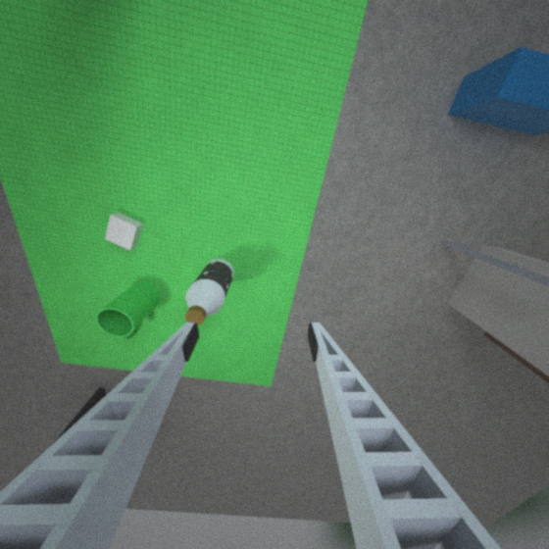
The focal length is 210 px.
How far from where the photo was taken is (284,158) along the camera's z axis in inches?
15.65

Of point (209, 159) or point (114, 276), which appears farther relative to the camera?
point (114, 276)

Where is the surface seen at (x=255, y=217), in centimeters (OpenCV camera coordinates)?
(-4.0, -12.0, 44.2)

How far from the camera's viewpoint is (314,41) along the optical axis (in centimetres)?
33.1

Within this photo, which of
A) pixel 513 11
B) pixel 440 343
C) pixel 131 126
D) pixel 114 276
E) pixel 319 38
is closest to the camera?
pixel 319 38

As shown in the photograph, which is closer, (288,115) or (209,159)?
(288,115)

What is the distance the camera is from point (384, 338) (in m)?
1.80

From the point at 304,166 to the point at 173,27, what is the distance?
0.28 meters

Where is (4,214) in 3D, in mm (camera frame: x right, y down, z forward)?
(-1712, -382, 1340)

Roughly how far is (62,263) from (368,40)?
1542mm

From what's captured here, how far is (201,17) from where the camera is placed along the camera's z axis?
318 millimetres

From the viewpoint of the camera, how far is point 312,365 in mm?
1918

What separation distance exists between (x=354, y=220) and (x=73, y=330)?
1426 millimetres

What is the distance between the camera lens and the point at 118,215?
1.393 ft

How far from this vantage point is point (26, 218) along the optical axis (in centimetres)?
43.8

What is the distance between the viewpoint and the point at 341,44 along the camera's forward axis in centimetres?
33.2

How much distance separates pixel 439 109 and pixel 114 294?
1.70 m
